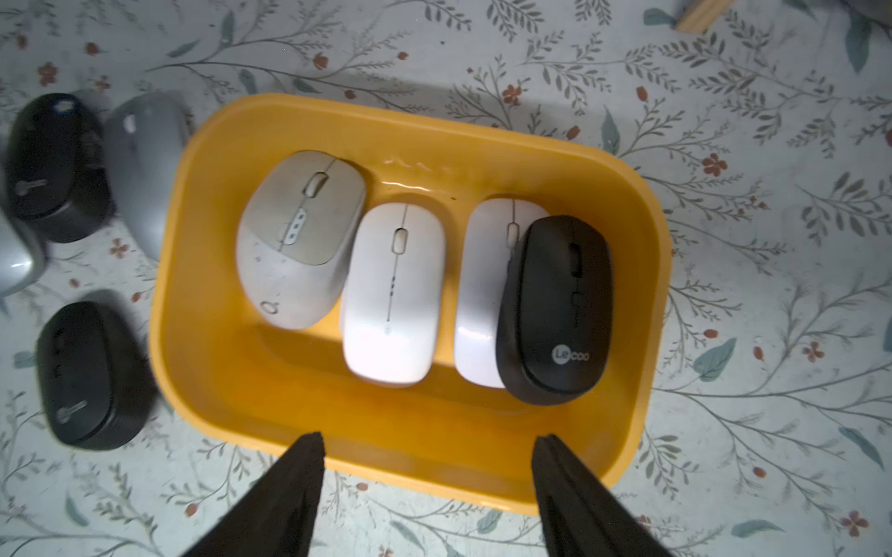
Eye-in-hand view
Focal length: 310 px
1. Can you tell whether the black mice at (555, 316) is broader than 10 cm?
No
